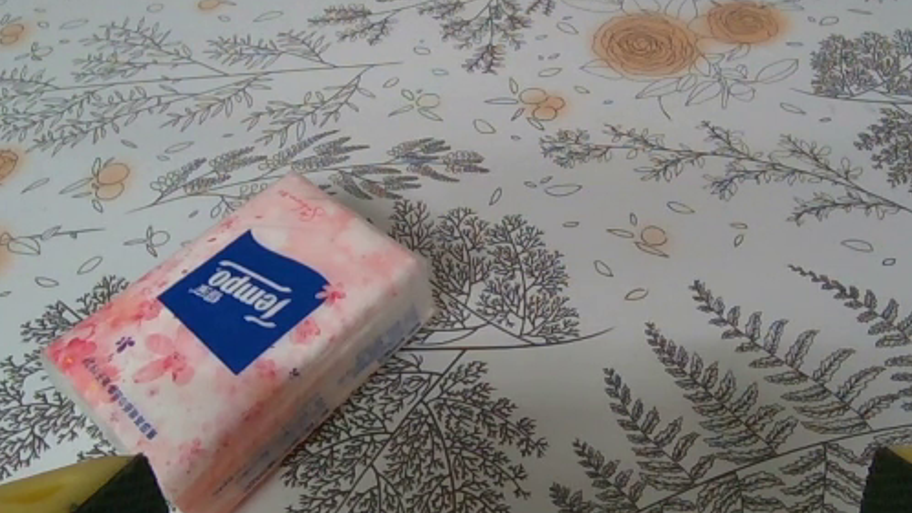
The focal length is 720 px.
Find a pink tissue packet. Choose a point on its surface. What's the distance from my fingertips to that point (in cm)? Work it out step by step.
Where the fingertips would meet: at (516, 486), depth ≈ 9.3 cm
Pink tissue packet: at (235, 347), depth ≈ 15.8 cm
Forward = object depth - fingertip depth = 15.8 - 9.3 = 6.5 cm
Right of the fingertips ≈ -6.1 cm
Down from the fingertips ≈ -0.6 cm
Total distance = sqrt(forward^2 + right^2 + down^2) = sqrt(6.5^2 + (-6.1)^2 + (-0.6)^2) = 8.9 cm
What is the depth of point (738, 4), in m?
0.287
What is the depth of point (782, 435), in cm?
17.1
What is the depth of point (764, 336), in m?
0.189
